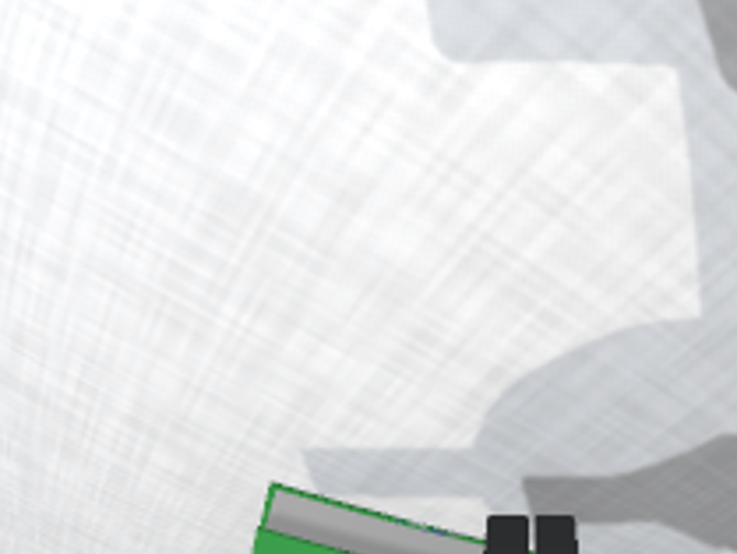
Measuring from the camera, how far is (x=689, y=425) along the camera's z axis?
5.15 inches

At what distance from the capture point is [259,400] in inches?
5.79

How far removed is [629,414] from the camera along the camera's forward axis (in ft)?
0.433

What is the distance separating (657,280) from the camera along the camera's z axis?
0.370 ft

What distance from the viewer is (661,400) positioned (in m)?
0.128

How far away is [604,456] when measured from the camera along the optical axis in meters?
0.140
